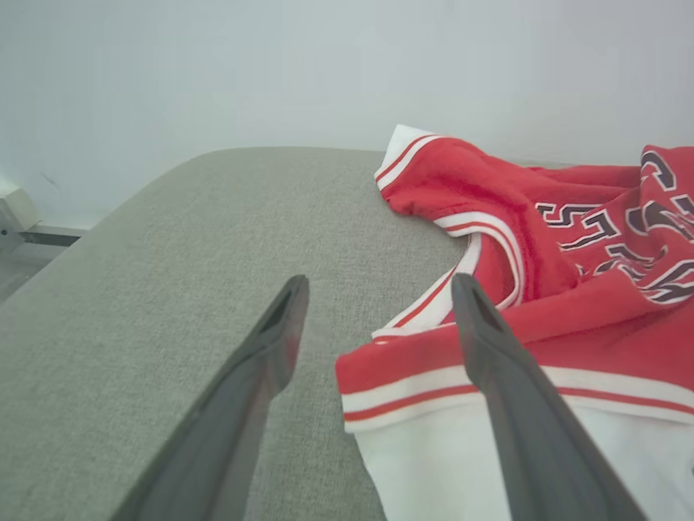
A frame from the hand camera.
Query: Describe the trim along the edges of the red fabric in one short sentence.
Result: It is a white band with a thin red stripe running along it.
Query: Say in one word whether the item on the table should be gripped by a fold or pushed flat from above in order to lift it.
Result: Fold
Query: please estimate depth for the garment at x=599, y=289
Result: approximately 16.1 cm
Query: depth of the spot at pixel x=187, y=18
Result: approximately 53.0 cm
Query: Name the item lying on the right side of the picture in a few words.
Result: A crumpled sports jersey
